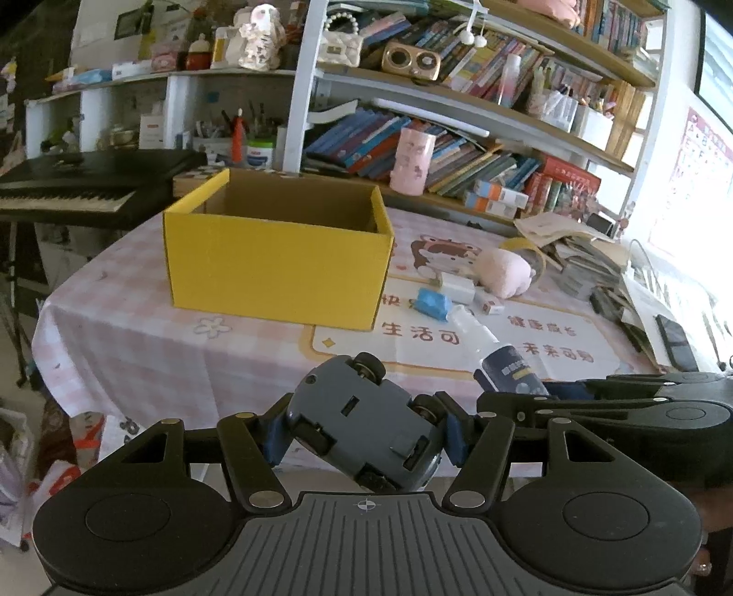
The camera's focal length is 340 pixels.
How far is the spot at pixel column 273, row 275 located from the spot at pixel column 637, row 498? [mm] ~337 mm
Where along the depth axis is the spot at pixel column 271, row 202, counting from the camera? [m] ~0.489 m
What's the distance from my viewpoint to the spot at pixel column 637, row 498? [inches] ~1.8 in
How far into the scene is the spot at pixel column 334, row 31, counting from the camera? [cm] ~61.1 cm
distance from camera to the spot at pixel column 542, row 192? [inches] ~35.1 in
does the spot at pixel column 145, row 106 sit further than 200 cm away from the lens no
